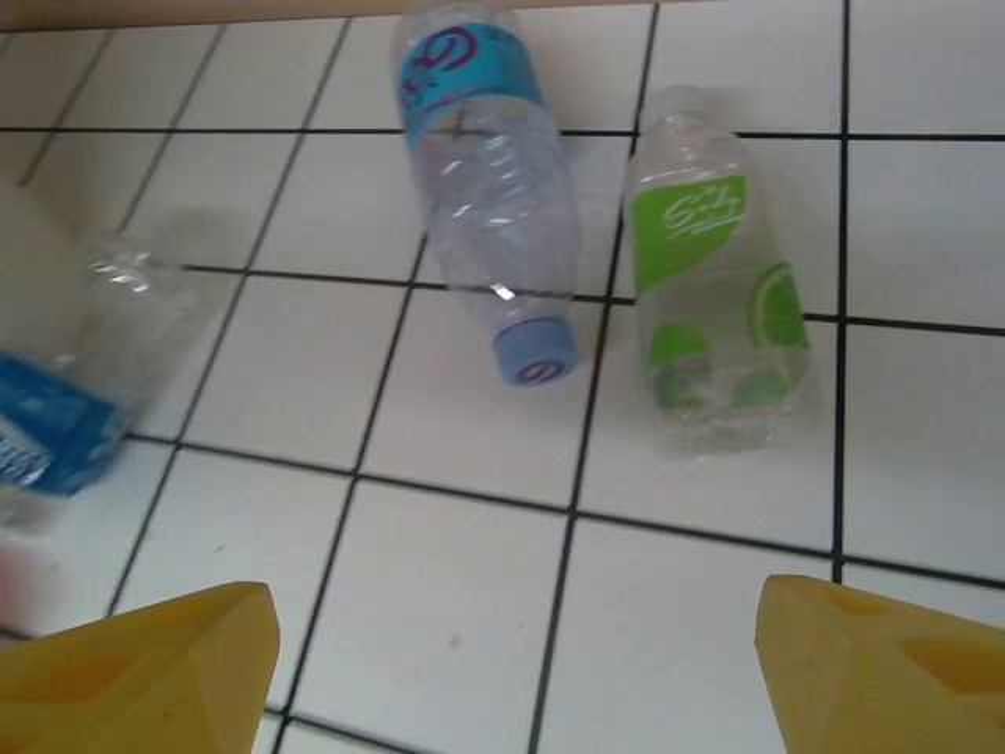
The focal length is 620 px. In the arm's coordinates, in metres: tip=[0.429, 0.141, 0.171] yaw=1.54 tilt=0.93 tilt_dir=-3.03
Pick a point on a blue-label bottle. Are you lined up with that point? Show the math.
Blue-label bottle: at (487, 203)
Spot straight below the gripper: (595, 655)
Offset right in the picture ≈ -0.028 m
Offset up in the picture ≈ 0.176 m
Picture right, in the arm's axes = (cos(yaw), sin(yaw)) = (cos(1.54), sin(1.54)) = (0.031, 1.000)
Picture up, in the arm's axes = (-sin(yaw), cos(yaw)) = (-1.000, 0.031)
Move = offset right × picture right + offset up × picture up = -0.028 × (0.031, 1.000) + 0.176 × (-1.000, 0.031) = (-0.177, -0.023) m
New position = tip + move = (0.429, 0.141) + (-0.177, -0.023) = (0.252, 0.118) m
Length of the move = √((-0.177)² + (-0.023)²) = 0.178 m
Lined up (within 0.02 m)? 0.178 ≥ 0.02, so no
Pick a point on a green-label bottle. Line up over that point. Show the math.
Green-label bottle: at (713, 269)
Spot straight below the gripper: (595, 655)
Offset right in the picture ≈ 0.055 m
Offset up in the picture ≈ 0.123 m
Picture right, in the arm's axes = (cos(yaw), sin(yaw)) = (cos(1.54), sin(1.54)) = (0.031, 1.000)
Picture up, in the arm's axes = (-sin(yaw), cos(yaw)) = (-1.000, 0.031)
Move = offset right × picture right + offset up × picture up = 0.055 × (0.031, 1.000) + 0.123 × (-1.000, 0.031) = (-0.121, 0.059) m
New position = tip + move = (0.429, 0.141) + (-0.121, 0.059) = (0.308, 0.200) m
Length of the move = √((-0.121)² + 0.059²) = 0.135 m
Lined up before moving (within 0.02 m)? 0.135 ≥ 0.02, so no
